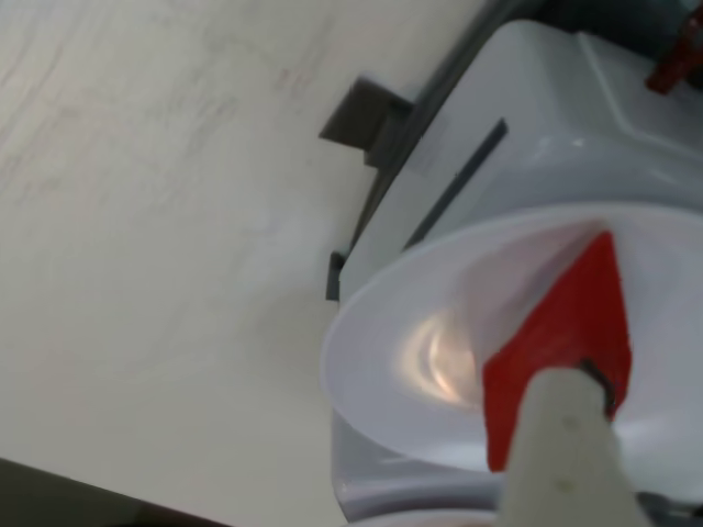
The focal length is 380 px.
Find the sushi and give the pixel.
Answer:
[571,317]

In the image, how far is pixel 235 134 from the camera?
0.370 ft

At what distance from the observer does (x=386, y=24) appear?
100 mm

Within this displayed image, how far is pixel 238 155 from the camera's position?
0.381 ft

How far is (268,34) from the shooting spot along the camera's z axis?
0.326 feet

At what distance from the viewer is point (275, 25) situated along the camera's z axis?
0.098 meters

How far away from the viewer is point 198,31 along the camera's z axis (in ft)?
0.323
